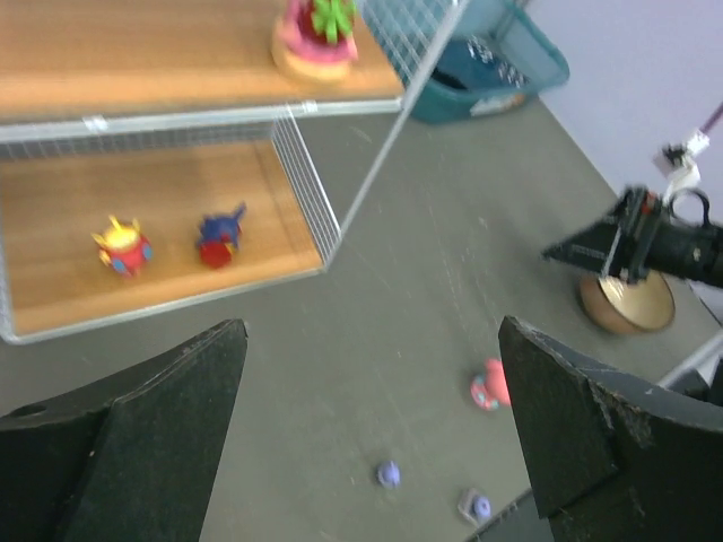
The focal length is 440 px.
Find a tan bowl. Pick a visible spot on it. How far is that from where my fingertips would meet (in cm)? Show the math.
Where the fingertips would meet: at (370, 328), depth ≈ 14.9 cm
Tan bowl: at (624, 309), depth ≈ 61.7 cm
Ahead = object depth − fingertip depth = 61.7 − 14.9 = 46.8 cm
Right of the fingertips ≈ 36.1 cm
Down from the fingertips ≈ 3.5 cm
Straight-line distance = √(ahead² + right² + down²) = √(46.8² + 36.1² + 3.5²) = 59.2 cm
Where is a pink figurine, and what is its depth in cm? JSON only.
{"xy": [488, 388], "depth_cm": 48.2}
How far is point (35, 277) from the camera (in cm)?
39.7
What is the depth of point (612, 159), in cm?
84.1
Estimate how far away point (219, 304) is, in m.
0.456
